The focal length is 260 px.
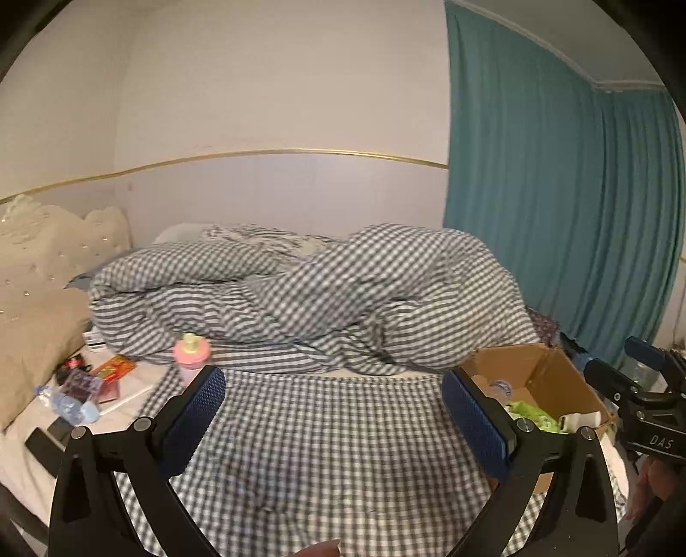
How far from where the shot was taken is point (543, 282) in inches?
64.00

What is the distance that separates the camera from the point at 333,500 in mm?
338

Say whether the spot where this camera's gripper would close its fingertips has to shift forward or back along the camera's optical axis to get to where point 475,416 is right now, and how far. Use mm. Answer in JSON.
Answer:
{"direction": "back", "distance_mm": 52}

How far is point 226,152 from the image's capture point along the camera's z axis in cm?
120.2

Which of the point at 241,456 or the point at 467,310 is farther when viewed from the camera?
the point at 467,310

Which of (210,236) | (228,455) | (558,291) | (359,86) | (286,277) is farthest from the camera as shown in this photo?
(558,291)

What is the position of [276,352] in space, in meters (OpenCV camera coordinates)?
(-0.137, 0.143, 0.621)

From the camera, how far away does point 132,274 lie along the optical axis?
0.518 meters

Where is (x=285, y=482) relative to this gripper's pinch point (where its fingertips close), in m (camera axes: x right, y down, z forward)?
(-0.081, 0.287, 0.231)

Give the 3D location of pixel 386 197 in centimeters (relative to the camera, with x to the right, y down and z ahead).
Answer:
(28.6, -50.7, 131.8)

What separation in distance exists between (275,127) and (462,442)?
1491 millimetres

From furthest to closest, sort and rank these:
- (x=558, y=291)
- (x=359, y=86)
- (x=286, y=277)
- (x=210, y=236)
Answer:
(x=558, y=291), (x=359, y=86), (x=210, y=236), (x=286, y=277)

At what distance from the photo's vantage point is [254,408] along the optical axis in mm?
519

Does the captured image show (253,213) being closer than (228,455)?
No

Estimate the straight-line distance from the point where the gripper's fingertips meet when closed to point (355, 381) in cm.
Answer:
52.1

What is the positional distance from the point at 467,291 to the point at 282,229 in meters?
1.042

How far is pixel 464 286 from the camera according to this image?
2.055 ft

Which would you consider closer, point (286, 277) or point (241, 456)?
point (241, 456)

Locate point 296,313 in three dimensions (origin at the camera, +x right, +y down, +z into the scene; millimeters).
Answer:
(-79, 43, 566)

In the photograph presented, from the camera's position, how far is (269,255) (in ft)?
2.510

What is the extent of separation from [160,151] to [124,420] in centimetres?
147.6

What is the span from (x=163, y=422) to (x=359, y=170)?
138.6 cm

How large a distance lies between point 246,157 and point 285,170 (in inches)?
9.00

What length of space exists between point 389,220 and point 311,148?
56.5cm

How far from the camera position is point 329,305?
56.6 centimetres

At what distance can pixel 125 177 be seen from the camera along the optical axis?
3.903 ft

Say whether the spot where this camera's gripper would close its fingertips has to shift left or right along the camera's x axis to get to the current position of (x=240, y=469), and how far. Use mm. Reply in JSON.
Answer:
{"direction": "left", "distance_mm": 166}
